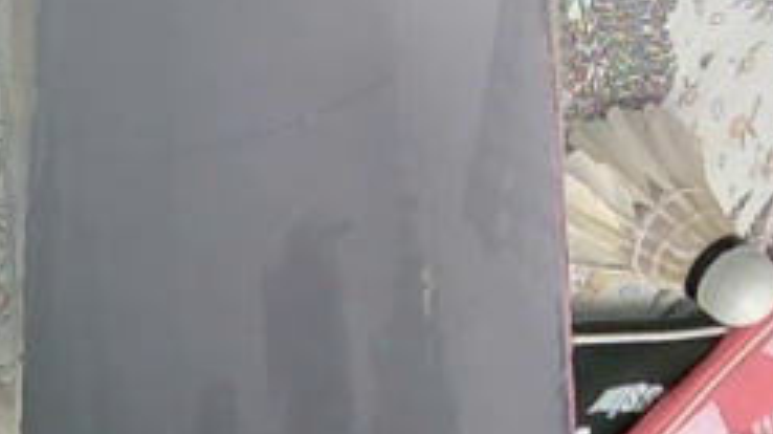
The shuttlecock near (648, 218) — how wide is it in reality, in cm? 4.7
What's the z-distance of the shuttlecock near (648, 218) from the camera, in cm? 41.5
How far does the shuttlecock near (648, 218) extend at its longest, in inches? 3.1
